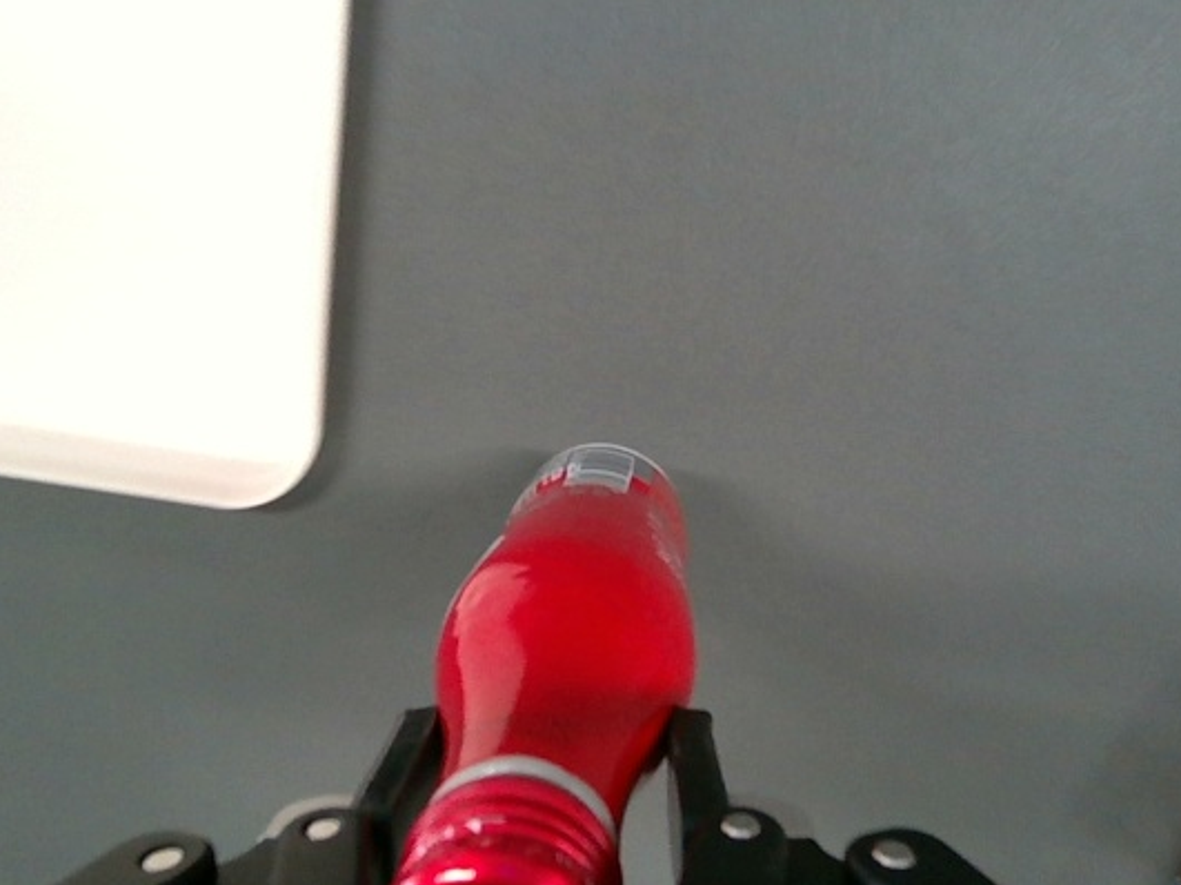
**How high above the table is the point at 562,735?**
About 20.0 centimetres.

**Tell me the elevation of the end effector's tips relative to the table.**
About 18.0 centimetres.

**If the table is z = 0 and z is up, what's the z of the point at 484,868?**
About 23.2 centimetres.

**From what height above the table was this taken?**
About 31.9 centimetres.

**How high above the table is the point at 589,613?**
About 16.9 centimetres.

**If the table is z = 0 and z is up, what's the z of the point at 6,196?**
About 0.0 centimetres.

